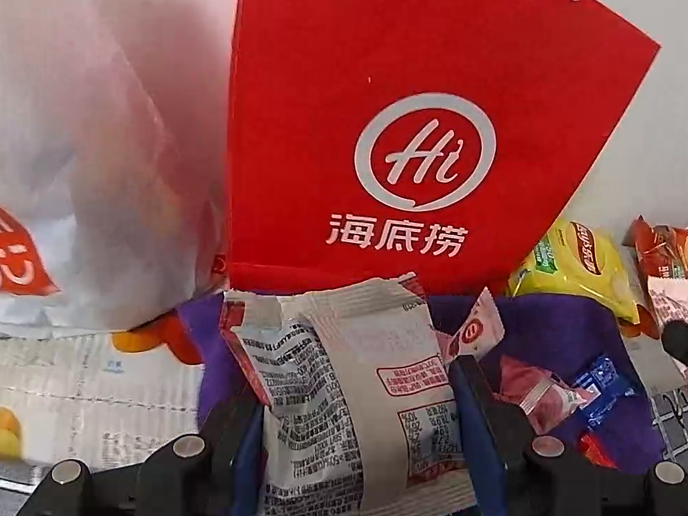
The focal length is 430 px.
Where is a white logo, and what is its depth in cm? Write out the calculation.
Position in the image: (445, 151)
Edge pixels: (355, 170), (495, 135)
Span in the image = sqrt((495 - 355)^2 + (170 - 135)^2) = 144 px
Real span ≈ 8.4 cm
Distance from the camera = focal length * real span / span in the image = 430 * 8.4 / 144 = 25.1 cm
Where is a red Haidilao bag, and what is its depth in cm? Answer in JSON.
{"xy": [391, 63], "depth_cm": 19.3}
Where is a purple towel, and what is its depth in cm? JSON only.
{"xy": [561, 333], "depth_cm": 35.8}
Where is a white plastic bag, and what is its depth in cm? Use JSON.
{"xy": [44, 110], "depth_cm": 13.3}
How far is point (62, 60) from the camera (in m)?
0.137
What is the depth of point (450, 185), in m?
0.259
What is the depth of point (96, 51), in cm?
16.3
